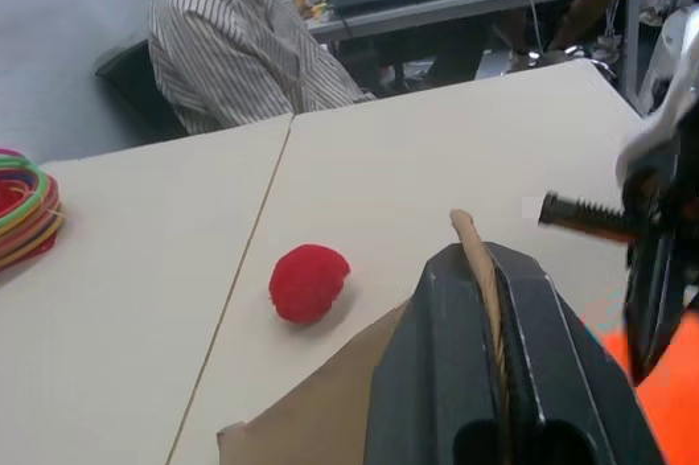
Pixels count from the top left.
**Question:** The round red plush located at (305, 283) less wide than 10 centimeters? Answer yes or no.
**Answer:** Yes.

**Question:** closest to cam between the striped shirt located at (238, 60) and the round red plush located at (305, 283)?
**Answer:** The round red plush.

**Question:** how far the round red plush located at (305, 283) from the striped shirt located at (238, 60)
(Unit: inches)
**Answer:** 24.5 inches

